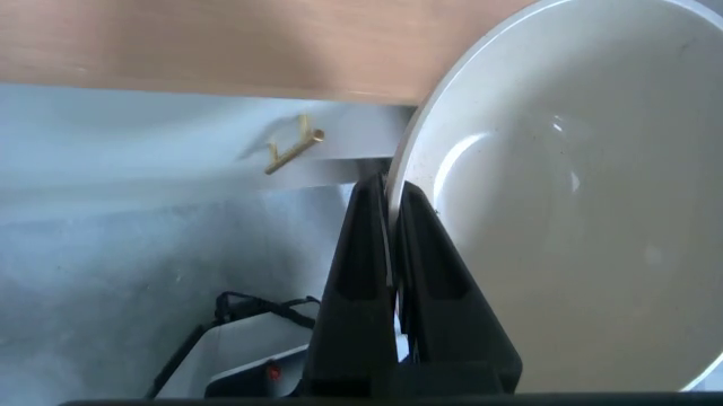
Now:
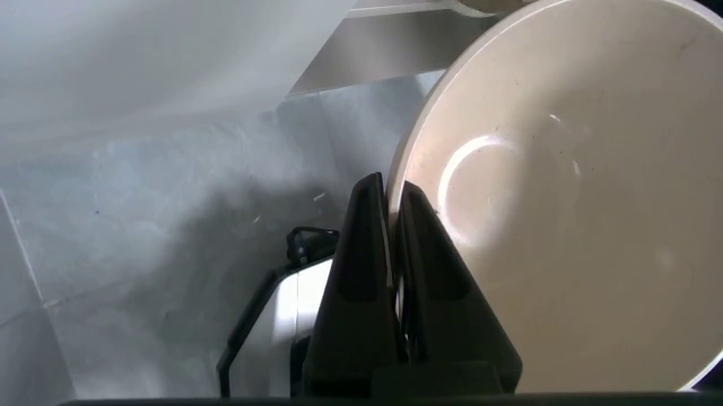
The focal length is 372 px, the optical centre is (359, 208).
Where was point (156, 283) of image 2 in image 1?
[96, 331]
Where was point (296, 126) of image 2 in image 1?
[238, 214]
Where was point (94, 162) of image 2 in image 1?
[69, 226]
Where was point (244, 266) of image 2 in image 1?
[175, 323]
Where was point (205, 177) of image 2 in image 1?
[157, 246]
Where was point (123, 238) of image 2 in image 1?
[77, 289]
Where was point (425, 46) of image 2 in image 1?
[343, 169]
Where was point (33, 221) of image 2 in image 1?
[3, 268]
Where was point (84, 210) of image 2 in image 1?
[50, 263]
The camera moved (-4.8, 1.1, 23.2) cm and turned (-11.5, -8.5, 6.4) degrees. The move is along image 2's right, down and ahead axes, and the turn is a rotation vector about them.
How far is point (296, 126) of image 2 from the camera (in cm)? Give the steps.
Match in image 1: (238, 214)
Lens distortion: small
Corrected for the turn = (238, 214) rotated by (11.5, 8.5, -6.4) degrees = (293, 150)
Shift in y = 150 − 126 = 24 px
Pixels from centre = 150 − 208 = -58 px
Depth = (focal length × move down − pixels from centre × move ahead) / shift = (372 × 1.1 − (-58) × 23.2) / 24 = (409.2 − (-1345.6)) / 24 = 1754.8 / 24 = 73.1 cm
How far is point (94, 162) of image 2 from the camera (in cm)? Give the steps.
Match in image 1: (69, 226)
Lens distortion: small
Corrected for the turn = (69, 226) rotated by (11.5, 8.5, -6.4) degrees = (148, 179)
Shift in x = 148 − 94 = 54 px
Pixels from centre = 148 − 359 = -211 px
Depth = (focal length × move right − pixels from centre × move ahead) / shift = (372 × (-4.8) − (-211) × 23.2) / 54 = (-1785.6 − (-4895.2)) / 54 = 3109.6 / 54 = 57.6 cm
